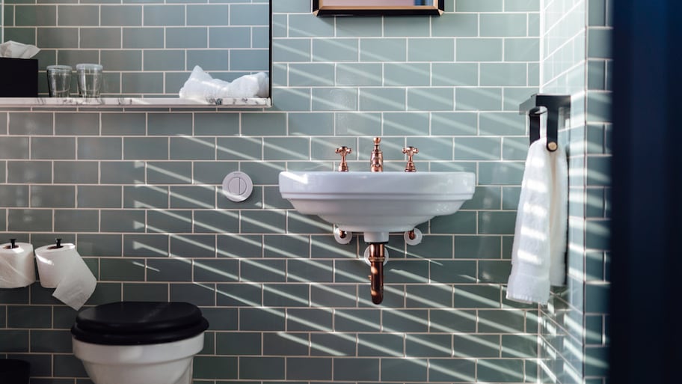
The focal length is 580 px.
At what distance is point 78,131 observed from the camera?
2.24m

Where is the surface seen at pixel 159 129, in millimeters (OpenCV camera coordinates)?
(-702, -240, 2230)

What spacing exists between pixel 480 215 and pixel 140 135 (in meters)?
1.35

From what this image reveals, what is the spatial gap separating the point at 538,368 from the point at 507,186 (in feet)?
2.31

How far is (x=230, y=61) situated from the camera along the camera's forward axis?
7.59 ft

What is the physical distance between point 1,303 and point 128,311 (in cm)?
69

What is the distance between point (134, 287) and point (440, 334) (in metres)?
1.20

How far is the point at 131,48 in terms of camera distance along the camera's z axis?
7.53 feet

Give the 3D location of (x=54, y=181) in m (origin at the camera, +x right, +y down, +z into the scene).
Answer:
(-1.12, -0.04, 2.25)

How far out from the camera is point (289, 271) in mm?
2227

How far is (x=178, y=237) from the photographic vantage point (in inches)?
88.0

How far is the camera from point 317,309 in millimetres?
2225

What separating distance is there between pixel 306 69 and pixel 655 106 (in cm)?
119

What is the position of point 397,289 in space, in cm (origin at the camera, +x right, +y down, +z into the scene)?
(22, 37, 222)

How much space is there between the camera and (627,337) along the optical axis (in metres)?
1.63

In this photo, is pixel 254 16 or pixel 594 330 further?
pixel 254 16

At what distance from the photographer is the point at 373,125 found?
2.21 metres

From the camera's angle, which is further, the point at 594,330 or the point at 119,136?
the point at 119,136

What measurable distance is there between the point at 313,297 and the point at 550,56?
1244 millimetres

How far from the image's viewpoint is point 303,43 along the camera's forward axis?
2.20 m

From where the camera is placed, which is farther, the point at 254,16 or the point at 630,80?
the point at 254,16
